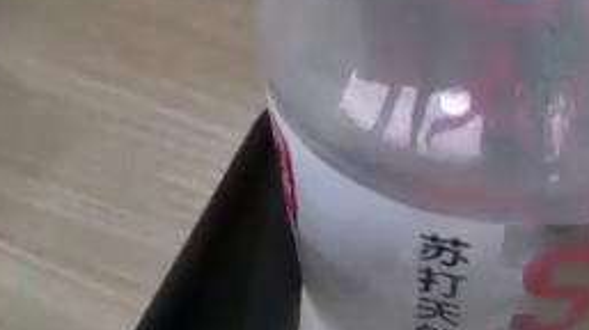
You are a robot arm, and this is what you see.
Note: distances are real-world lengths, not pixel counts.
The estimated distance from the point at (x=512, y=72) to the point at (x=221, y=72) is eight inches.
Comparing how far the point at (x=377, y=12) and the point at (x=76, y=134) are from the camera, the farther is the point at (x=76, y=134).
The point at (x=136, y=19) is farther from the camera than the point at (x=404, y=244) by nine inches.
